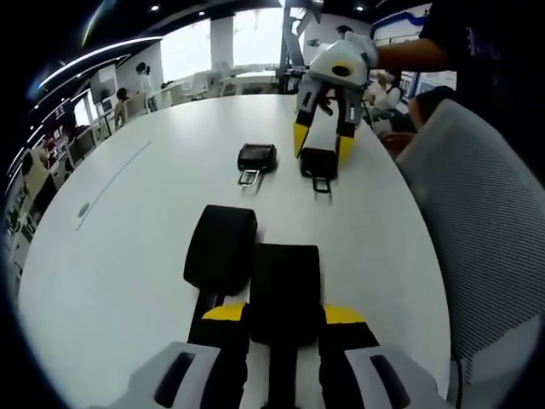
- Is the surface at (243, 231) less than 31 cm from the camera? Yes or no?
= Yes.
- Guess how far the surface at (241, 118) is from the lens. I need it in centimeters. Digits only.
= 39.6
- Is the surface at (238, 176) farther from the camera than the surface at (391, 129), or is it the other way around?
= surface at (391, 129)
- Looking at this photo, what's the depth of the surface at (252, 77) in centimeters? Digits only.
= 149.9
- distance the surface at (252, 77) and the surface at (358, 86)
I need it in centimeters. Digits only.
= 190.6
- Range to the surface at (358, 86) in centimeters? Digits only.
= 18.7
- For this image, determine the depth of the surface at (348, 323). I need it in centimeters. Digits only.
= 8.0
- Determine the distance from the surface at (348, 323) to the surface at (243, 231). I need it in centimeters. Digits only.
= 10.6
